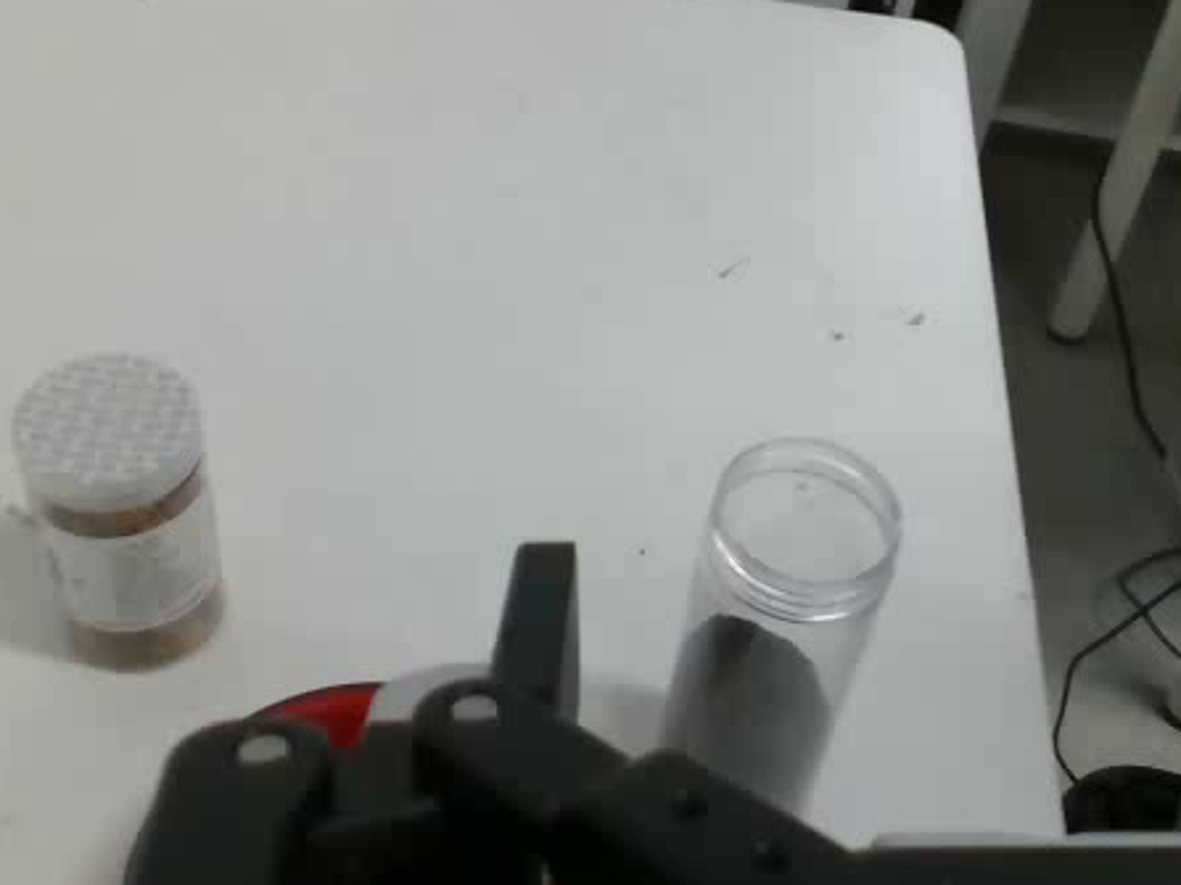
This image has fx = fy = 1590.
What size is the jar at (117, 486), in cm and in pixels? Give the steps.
Real size ≈ 13.0 cm
Opposite edges: (91, 356), (153, 665)
Size in pixels = √((153 - 91)² + (665 - 356)²) = 315 px
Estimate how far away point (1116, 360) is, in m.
1.62
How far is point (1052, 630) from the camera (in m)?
1.39
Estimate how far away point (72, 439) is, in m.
0.57
